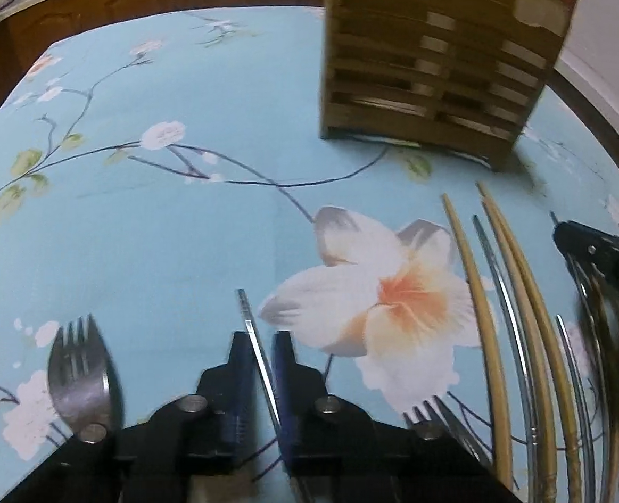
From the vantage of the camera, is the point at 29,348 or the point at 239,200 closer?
the point at 29,348

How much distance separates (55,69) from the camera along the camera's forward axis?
25.3cm

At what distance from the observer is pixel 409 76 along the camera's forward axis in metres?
0.163

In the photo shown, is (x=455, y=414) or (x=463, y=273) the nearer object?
(x=455, y=414)

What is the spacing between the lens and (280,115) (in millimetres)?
208

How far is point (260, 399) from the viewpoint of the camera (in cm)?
11.3

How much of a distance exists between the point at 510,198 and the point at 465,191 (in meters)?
0.041

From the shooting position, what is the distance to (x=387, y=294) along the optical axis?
145mm

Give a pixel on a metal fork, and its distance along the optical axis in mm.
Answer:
(80, 378), 101 mm

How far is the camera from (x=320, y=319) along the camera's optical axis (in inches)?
5.27

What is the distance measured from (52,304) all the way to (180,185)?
0.091m

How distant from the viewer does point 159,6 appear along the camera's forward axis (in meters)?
0.801

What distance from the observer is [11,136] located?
18.1 cm

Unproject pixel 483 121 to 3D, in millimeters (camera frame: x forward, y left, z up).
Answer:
(183, -118, 84)

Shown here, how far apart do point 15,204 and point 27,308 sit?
8.3 centimetres

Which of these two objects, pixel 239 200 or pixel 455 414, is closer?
pixel 455 414

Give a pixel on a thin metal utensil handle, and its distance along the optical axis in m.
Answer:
(255, 334), 0.126 m

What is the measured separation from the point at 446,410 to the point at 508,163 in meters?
0.196

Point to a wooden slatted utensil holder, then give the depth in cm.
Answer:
[433, 64], 15.4 cm

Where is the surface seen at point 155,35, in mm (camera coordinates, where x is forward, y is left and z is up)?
(294, 169, 258)
